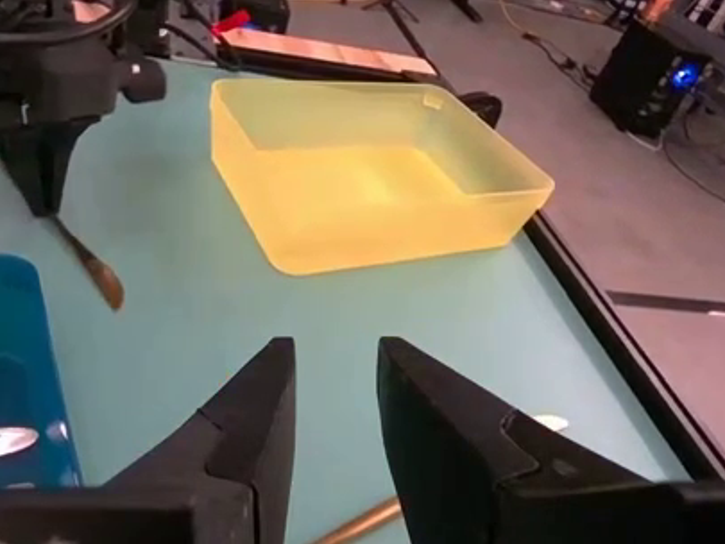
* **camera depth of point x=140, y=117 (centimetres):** 51.8
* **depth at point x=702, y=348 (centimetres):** 202.3
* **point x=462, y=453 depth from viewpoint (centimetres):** 7.3
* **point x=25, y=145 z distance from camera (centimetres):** 34.7
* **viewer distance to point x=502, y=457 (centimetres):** 6.7
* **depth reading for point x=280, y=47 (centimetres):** 71.0
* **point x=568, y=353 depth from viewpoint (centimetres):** 45.5
